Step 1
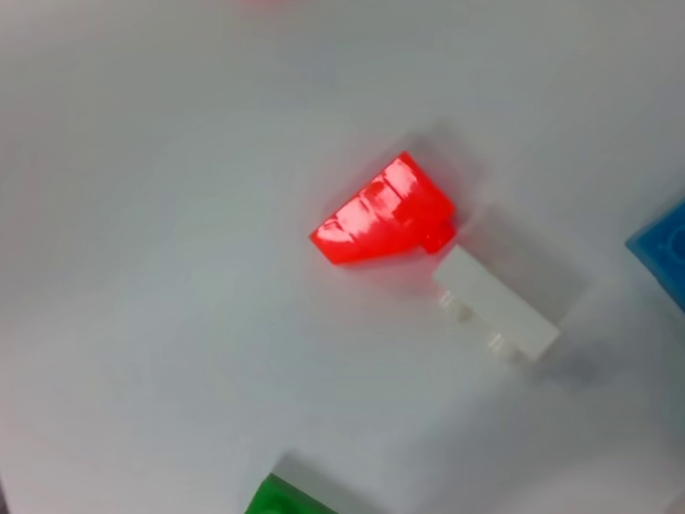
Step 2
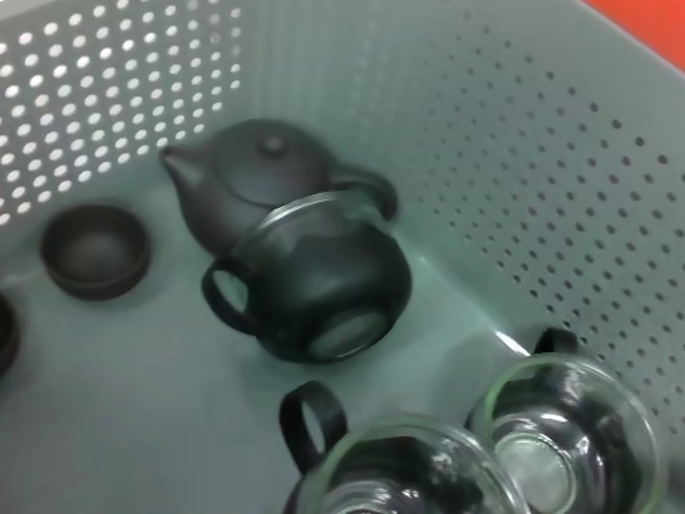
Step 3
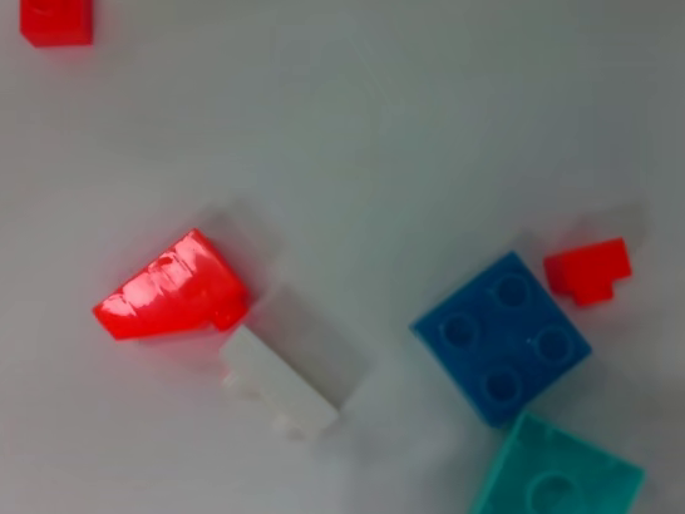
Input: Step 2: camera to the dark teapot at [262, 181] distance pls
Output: Looking through the camera, the dark teapot at [262, 181] is about 33.4cm away.
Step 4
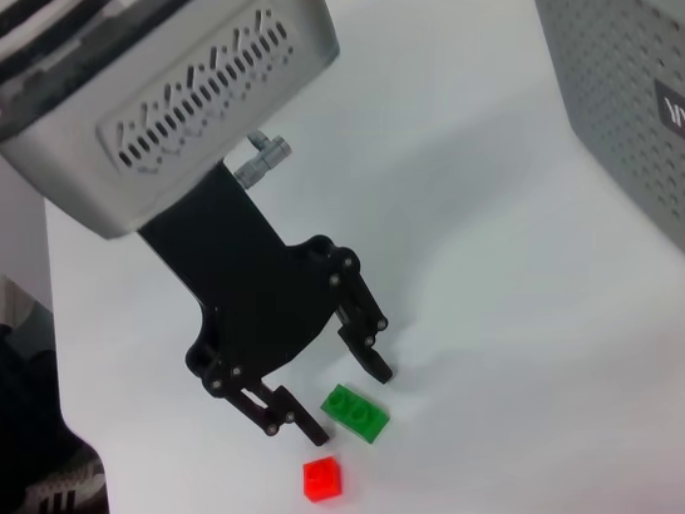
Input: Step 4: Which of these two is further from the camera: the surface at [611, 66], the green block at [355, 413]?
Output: Of the surface at [611, 66] and the green block at [355, 413], the more distant from the viewpoint is the green block at [355, 413].
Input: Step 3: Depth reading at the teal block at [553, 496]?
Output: Along the camera's viewing axis, the teal block at [553, 496] is 18.0cm out.
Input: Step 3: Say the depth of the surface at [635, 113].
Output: The camera is separated from the surface at [635, 113] by 19.9cm.
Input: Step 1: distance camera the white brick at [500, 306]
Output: The photo places the white brick at [500, 306] at a depth of 17.9cm.
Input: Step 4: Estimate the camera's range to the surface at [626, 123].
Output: Judging by eye, the surface at [626, 123] is 33.0cm from the camera.
